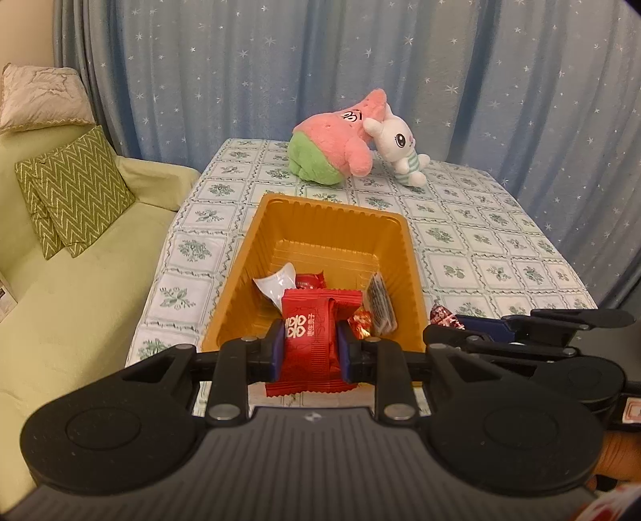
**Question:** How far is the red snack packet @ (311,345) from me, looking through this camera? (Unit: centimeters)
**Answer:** Roughly 13 centimeters.

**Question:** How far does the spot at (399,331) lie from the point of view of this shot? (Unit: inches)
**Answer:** The spot at (399,331) sits about 12 inches away.

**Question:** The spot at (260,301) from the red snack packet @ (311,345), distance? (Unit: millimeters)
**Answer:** About 235 millimeters apart.

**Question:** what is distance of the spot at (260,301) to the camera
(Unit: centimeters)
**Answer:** 36 centimeters or so.

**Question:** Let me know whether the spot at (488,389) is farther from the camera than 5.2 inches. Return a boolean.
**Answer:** false

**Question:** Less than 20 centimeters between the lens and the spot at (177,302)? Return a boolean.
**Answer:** false

